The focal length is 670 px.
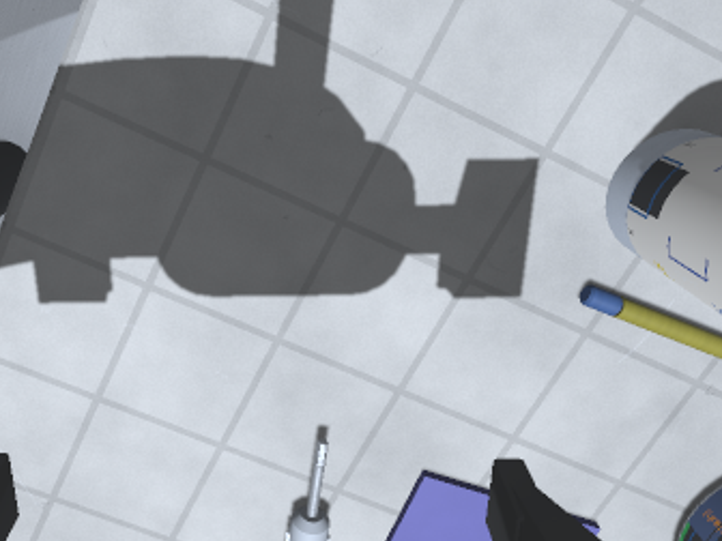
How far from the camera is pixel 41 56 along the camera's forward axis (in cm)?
82.8

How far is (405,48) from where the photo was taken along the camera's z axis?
8.37 inches

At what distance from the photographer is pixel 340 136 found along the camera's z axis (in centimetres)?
22.1

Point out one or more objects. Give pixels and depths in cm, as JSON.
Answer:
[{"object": "pen", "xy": [720, 346], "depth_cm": 26.1}]

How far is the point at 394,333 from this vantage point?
252mm

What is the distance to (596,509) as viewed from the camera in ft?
0.969

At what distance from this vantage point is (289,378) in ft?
0.833
